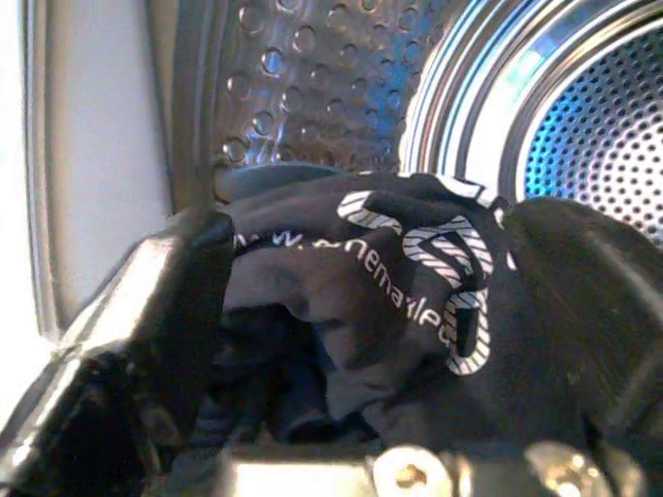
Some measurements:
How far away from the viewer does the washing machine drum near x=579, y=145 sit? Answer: 503 mm
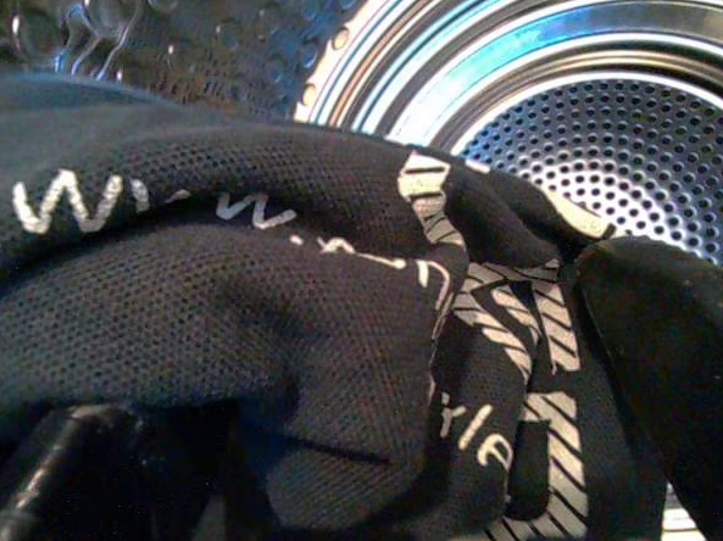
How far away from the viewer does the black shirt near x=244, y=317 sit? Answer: 58 mm
